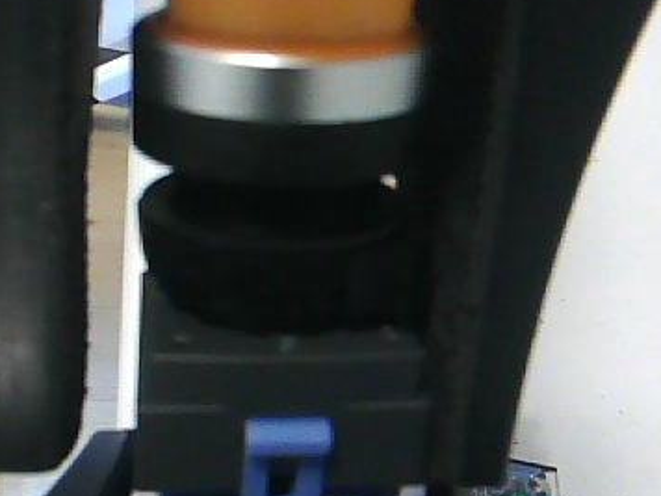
measured depth of point (286, 366) (cm): 8.0
spatial distance point (286, 366) to point (468, 253) (cm): 1.9
point (362, 251) camera distance (cm): 8.1
camera-to-point (10, 363) distance (cm): 8.2
lens-to-point (468, 253) distance (cm): 7.9
point (298, 38) camera depth (cm): 7.6
